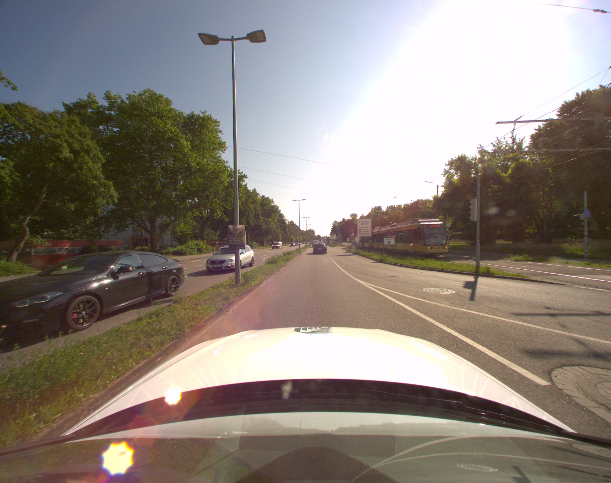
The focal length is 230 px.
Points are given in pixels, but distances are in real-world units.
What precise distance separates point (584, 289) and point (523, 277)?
2016 millimetres

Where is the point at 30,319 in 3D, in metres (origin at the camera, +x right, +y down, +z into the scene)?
(-4.30, 1.21, 3.52)

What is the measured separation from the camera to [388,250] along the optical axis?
2515 centimetres

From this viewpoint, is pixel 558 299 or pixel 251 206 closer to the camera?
pixel 558 299

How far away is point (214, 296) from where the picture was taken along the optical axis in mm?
6113

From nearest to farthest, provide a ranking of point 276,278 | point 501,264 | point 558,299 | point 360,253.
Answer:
point 558,299
point 276,278
point 501,264
point 360,253

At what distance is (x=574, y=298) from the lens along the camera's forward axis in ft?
18.8

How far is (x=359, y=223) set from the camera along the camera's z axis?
31014mm

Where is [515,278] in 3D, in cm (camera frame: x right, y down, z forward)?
(785, 145, 874)

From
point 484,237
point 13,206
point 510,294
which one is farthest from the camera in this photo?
point 484,237

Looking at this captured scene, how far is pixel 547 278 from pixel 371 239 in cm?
2659

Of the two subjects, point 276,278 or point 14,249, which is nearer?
point 276,278

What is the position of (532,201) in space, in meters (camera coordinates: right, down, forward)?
(27.23, -4.72, 28.01)

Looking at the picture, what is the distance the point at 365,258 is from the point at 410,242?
13.9 feet

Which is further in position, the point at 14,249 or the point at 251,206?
the point at 251,206

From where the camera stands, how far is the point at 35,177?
1553 centimetres

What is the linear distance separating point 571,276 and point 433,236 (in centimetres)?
1148

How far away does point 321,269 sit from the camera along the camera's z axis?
13.0 m

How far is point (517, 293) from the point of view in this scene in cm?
628

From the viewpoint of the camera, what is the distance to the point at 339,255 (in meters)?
26.2

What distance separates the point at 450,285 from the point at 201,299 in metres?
7.71

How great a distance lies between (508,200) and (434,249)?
65.7ft

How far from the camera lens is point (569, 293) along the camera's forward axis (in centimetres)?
626
